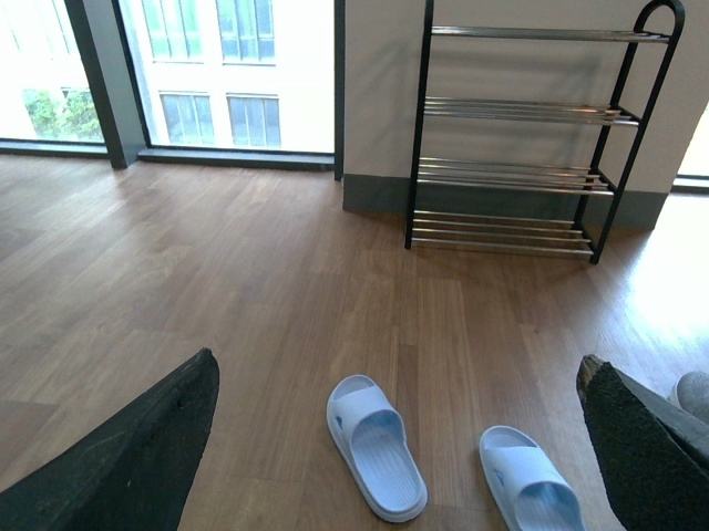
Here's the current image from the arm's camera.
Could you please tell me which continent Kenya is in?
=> Kenya is in Africa.
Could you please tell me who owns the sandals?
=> I can't tell from the photo.
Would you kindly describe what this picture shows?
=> A pair of light blue slide sandals lies on a wood-look floor between two dark gripper fingers, with an empty four-tier rack against the wall and large windows behind.
Give the depth of the slides @ (377, 462) relative to the camera. Use m. Number only.
=> 0.62
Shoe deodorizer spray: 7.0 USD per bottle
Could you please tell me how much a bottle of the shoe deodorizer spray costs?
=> A bottle of the spray costs 7.0 USD.
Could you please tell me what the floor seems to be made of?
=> Wood or wood-look planks
